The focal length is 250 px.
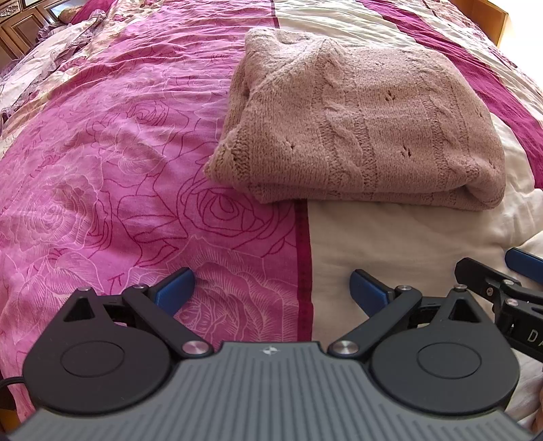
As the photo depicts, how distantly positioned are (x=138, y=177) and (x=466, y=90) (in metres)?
0.27

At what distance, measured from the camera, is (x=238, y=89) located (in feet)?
0.55

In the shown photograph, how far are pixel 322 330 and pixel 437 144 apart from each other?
13.6 centimetres

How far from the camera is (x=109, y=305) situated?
0.251 feet

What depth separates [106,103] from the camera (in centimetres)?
23.9

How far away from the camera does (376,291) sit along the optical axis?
0.10 m

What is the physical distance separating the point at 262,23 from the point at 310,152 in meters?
0.42

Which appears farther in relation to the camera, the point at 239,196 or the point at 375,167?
the point at 239,196

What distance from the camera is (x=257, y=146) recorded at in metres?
0.13

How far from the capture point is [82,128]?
213mm

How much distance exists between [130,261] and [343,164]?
14.2 cm

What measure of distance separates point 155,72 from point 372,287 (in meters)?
0.34

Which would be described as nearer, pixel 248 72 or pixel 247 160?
pixel 247 160

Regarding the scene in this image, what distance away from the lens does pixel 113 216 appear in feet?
0.50

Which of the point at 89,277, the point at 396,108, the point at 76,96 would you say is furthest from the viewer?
the point at 76,96

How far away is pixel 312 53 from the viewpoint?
161 mm

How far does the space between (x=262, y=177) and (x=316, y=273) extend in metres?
0.06

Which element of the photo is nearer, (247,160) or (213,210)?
(247,160)

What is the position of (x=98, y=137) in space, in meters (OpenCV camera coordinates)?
(-0.170, -0.073, 0.199)

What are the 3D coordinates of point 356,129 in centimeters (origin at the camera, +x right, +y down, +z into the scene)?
(5.1, -5.0, 14.2)

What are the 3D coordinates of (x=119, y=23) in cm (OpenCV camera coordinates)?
(-52.5, -65.3, 57.2)

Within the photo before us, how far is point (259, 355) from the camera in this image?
0.06 metres

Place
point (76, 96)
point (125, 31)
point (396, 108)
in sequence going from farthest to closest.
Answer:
point (125, 31)
point (76, 96)
point (396, 108)
